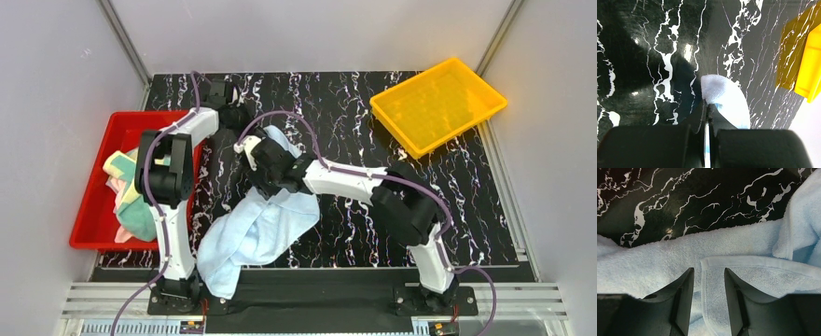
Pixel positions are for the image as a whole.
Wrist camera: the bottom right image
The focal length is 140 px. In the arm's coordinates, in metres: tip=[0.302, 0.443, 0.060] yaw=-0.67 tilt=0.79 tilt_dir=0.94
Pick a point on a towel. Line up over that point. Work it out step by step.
Towel: at (751, 269)
Spot straight below the gripper: (709, 267)
Error right in the picture ≈ 0.053 m
Error up in the picture ≈ -0.004 m
Picture right, in the arm's axes = (cos(yaw), sin(yaw)) = (cos(-0.67), sin(-0.67)) = (0.784, -0.621)
Picture up, in the arm's axes = (-sin(yaw), cos(yaw)) = (0.621, 0.784)
Move = error right × picture right + error up × picture up = 0.053 × (0.784, -0.621) + (-0.004) × (0.621, 0.784) = (0.039, -0.036) m
Goal = tip + move = (0.302, 0.443) + (0.039, -0.036) = (0.341, 0.407) m
Length of the move = √(0.039² + (-0.036)²) = 0.053 m
Lined up already (within 0.02 m)? 0.053 ≥ 0.02, so no
